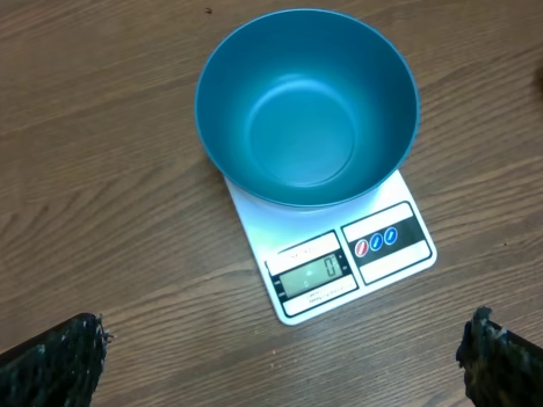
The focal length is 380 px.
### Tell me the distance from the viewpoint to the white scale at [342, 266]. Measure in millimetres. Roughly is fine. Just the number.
327

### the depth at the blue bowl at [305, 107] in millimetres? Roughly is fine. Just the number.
353

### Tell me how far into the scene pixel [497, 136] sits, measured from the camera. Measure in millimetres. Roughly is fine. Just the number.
375

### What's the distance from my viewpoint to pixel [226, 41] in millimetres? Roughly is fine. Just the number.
294

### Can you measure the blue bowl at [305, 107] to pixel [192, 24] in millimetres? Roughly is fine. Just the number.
182

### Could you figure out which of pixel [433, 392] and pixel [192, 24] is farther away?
pixel [192, 24]

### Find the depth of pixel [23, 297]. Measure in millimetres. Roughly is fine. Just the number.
348

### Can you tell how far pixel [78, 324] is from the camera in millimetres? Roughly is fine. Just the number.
88

